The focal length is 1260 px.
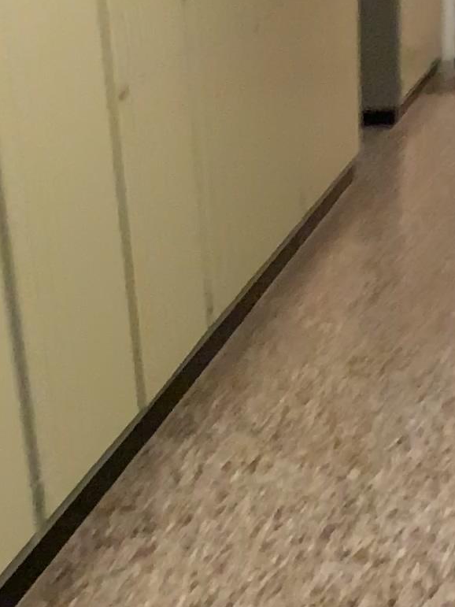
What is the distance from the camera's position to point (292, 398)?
146 inches

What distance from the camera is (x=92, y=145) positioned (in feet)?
9.62

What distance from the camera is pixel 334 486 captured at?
312 centimetres

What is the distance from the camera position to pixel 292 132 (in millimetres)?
4819

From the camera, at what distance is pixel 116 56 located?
305 centimetres

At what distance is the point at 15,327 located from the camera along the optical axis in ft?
8.36

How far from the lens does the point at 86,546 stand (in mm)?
2863

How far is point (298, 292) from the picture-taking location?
4.69 m

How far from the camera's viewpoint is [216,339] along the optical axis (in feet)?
13.6
